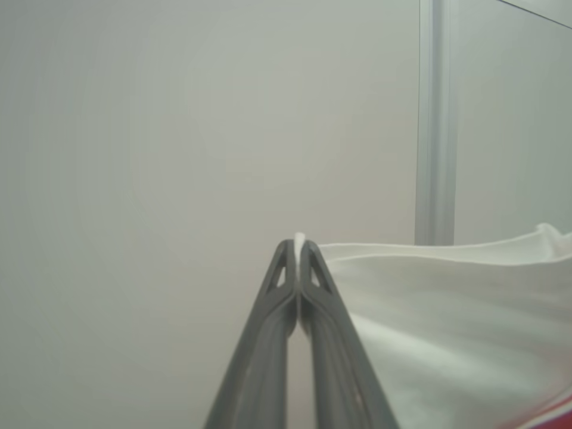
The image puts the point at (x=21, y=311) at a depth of 0.283 m.
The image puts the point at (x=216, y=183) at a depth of 0.343 m.
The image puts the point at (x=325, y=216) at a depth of 0.381 m.
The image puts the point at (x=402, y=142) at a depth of 0.418 m.
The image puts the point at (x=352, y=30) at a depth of 0.399 m.
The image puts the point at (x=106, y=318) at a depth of 0.304 m.
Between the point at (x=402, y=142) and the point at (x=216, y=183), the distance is 0.268 m.
